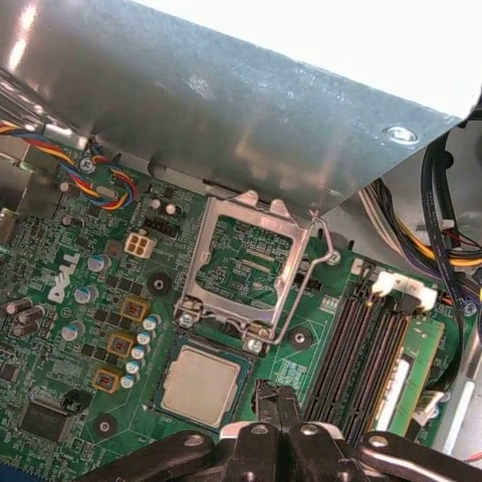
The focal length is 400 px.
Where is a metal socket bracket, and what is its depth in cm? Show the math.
Location: (198, 303)
Edge pixels: (194, 250), (292, 280)
Size in pixels = sqrt((292 - 194)**2 + (280 - 250)**2) = 102 px
Real size ~ 4.8 cm
Depth = focal length * real size / size in pixels = 400 * 4.8 / 102 = 18.8 cm
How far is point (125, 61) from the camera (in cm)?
8.9
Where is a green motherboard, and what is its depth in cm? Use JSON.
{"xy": [46, 371], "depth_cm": 20.0}
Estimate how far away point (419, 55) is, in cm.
6.0
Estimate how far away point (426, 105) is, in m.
0.061
